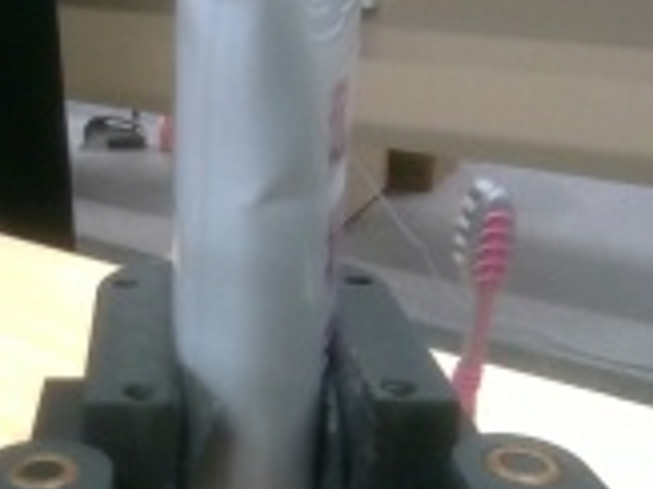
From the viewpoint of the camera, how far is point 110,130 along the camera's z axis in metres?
2.68

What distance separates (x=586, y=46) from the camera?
1.47 m

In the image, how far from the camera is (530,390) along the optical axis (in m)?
0.48

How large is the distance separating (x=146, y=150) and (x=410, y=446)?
2.60 meters

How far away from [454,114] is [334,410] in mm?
1551

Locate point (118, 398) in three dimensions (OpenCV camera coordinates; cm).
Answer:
(-1.9, 1.4, 7.6)

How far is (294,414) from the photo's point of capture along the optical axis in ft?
0.28

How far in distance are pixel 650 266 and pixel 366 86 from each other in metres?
0.74

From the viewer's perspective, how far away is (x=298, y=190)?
8.0 centimetres

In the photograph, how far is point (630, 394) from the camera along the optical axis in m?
1.56

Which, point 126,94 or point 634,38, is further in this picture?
point 126,94

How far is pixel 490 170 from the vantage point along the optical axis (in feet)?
7.86

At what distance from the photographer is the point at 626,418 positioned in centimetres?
46.3

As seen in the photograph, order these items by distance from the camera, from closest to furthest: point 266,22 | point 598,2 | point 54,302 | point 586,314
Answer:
1. point 266,22
2. point 54,302
3. point 598,2
4. point 586,314

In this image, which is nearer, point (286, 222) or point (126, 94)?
point (286, 222)

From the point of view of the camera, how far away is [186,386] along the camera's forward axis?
0.280 ft

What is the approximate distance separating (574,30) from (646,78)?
13.0cm

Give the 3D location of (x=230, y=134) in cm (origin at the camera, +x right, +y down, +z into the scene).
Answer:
(-0.9, -1.0, 7.8)

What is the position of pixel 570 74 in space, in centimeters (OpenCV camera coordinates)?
(37.7, -27.1, 149.8)

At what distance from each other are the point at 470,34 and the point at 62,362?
1192 mm

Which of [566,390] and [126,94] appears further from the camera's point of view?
[126,94]

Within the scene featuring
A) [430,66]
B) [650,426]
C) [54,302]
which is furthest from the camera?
[430,66]
